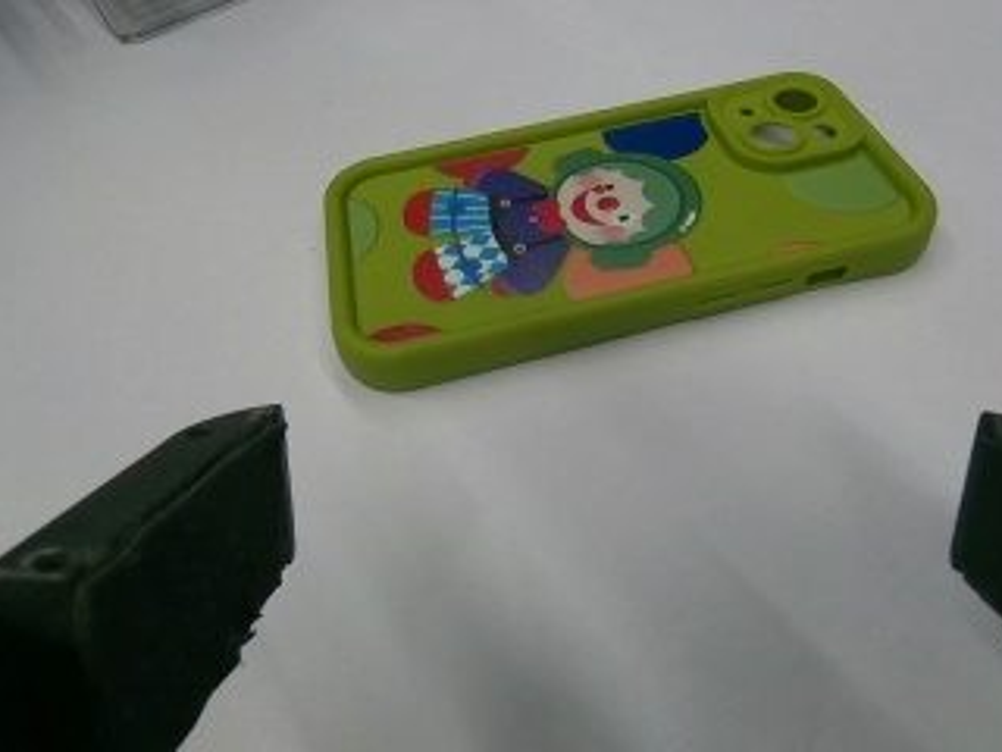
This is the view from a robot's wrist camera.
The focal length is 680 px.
How long does the green case measure from end to end?
14.8 centimetres.

